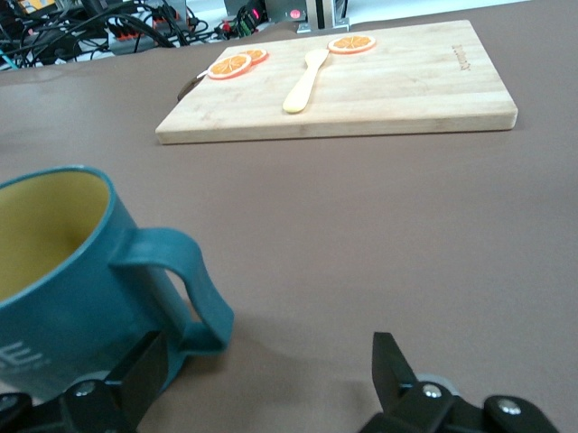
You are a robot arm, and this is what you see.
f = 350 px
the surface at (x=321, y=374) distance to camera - 16.9 centimeters
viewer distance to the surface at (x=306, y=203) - 26.1 centimeters
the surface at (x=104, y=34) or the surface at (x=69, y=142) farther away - the surface at (x=104, y=34)
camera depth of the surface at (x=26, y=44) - 73.7 centimeters
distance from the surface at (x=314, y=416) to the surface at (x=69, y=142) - 41.5 centimeters
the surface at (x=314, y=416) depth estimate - 15.6 centimeters
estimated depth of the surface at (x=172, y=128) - 35.1 centimeters
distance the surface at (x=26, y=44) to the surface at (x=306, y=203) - 82.7 centimeters
